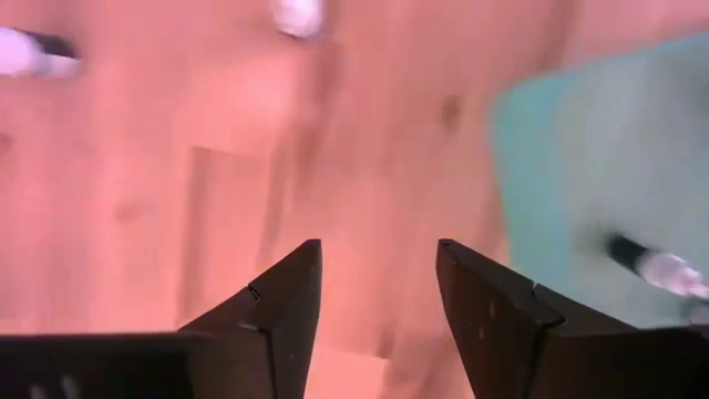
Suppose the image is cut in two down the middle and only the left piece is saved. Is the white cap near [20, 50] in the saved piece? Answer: yes
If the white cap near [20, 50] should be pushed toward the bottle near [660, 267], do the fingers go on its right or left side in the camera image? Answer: left
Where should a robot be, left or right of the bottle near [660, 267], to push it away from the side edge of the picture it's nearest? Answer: right
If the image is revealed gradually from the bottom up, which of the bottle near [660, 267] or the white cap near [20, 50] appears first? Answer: the bottle
